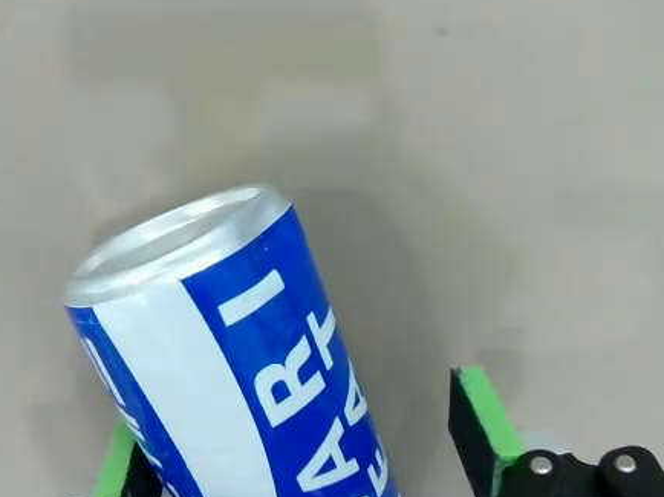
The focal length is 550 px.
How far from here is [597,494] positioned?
0.093 metres

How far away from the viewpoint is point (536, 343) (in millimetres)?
168

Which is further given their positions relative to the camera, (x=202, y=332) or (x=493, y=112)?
(x=493, y=112)

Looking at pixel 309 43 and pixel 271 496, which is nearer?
pixel 271 496

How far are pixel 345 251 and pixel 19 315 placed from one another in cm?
9.2

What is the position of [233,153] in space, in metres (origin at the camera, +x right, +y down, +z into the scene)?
(-0.025, -0.024, 0.136)

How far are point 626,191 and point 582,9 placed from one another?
5.8 cm

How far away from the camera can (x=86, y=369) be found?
0.469 feet

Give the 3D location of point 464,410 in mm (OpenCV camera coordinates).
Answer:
(33, 39, 129)

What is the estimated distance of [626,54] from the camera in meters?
0.150

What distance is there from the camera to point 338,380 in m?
0.112

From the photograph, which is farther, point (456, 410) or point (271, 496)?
point (456, 410)

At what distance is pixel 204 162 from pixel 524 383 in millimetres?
121

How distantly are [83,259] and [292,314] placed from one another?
0.067 m

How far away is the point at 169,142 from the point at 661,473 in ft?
0.440

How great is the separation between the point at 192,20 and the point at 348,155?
52 mm

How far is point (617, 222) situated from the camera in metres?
0.163

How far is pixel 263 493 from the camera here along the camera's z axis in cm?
10.3

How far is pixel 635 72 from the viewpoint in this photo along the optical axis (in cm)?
15.2

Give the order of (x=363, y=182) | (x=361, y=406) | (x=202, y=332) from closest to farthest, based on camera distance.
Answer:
(x=202, y=332) < (x=361, y=406) < (x=363, y=182)

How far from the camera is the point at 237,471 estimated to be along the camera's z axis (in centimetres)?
10.1

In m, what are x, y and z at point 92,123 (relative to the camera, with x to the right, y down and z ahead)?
(-0.060, -0.031, 0.128)

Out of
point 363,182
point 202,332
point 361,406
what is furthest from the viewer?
point 363,182
